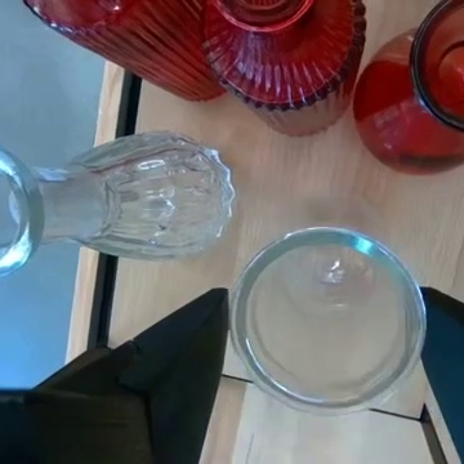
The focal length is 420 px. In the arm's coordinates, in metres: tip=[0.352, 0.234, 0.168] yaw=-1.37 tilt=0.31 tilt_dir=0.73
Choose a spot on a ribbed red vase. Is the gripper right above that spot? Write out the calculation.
Ribbed red vase: pixel (141, 32)
Spot straight below the gripper: (327, 308)
Error right in the image ≈ -0.064 m
Error up in the image ≈ 0.083 m
Image right, in the arm's axes = (cos(yaw), sin(yaw)) = (cos(-1.37), sin(-1.37)) = (0.199, -0.980)
Image up, in the arm's axes = (-sin(yaw), cos(yaw)) = (0.980, 0.199)
Move = error right · image right + error up · image up = -0.064 · (0.199, -0.980) + 0.083 · (0.980, 0.199) = (0.069, 0.079) m
New position = tip + move = (0.352, 0.234) + (0.069, 0.079) = (0.421, 0.313) m
Distance to move = √(0.069² + 0.079²) = 0.105 m
Lined up (within 0.02 m)? 0.105 ≥ 0.02, so no
